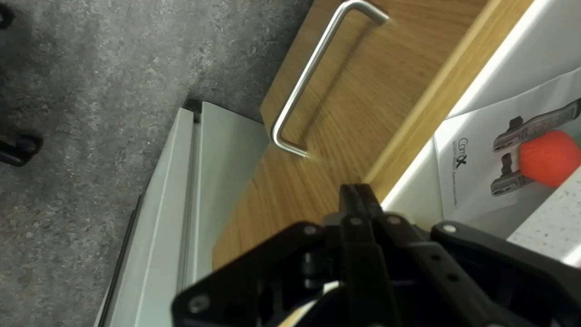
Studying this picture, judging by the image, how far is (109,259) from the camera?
47.11 inches

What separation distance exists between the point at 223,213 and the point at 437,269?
486 mm

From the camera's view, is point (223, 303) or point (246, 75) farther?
point (246, 75)

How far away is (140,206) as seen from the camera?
0.918 metres

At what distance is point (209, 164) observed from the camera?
671mm

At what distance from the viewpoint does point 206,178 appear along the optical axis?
622 mm

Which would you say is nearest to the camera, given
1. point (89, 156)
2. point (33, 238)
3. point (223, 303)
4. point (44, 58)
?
point (223, 303)

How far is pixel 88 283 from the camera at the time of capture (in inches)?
48.44

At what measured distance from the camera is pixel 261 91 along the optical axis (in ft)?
3.287

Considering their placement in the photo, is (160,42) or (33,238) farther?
(33,238)

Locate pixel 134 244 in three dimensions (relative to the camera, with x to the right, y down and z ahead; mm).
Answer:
(-337, 172, 712)

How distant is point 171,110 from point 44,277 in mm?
794

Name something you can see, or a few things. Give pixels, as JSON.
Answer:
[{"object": "printed sheet", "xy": [472, 181]}, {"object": "red ball", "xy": [547, 159]}, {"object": "handle", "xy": [302, 81]}]

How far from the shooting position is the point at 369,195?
15.2 cm

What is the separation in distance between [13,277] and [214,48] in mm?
1063

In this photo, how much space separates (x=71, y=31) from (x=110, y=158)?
0.365m

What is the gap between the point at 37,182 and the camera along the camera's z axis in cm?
101.8

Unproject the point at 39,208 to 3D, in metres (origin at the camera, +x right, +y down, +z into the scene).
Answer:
(-0.801, 0.142, 1.058)
